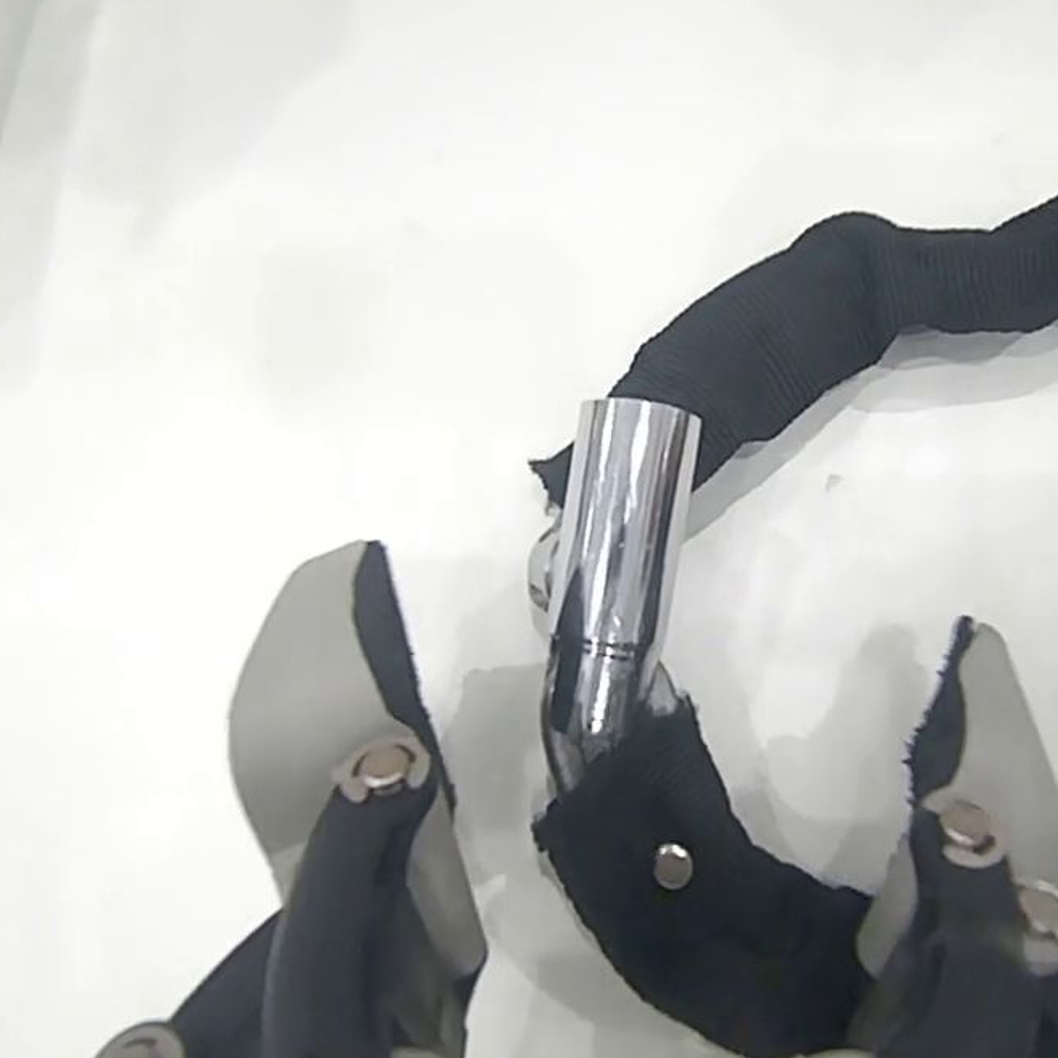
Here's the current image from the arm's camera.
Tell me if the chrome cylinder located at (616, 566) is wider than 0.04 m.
No
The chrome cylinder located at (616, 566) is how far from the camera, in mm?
Approx. 111 mm
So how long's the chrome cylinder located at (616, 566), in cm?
Approx. 5.5 cm
